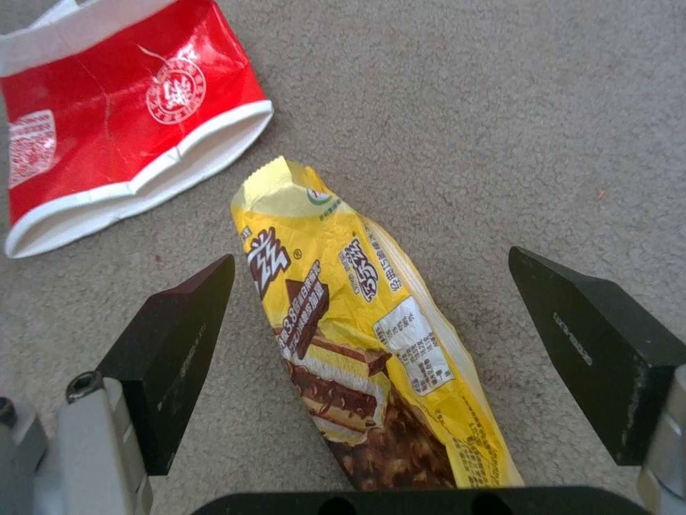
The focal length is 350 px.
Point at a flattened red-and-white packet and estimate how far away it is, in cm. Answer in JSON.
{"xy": [121, 128], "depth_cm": 21.4}
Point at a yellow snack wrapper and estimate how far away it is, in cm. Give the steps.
Location: (356, 337)
Edges: (293, 382), (433, 301)
Apparent size = √((433 − 293)² + (382 − 301)²) = 162 px
True size ≈ 7.2 cm
Distance from the camera = focal length × true size / apparent size = 350 × 7.2 / 162 = 15.6 cm
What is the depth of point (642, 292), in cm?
17.6
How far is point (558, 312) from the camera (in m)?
0.103
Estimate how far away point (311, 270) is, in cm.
17.4
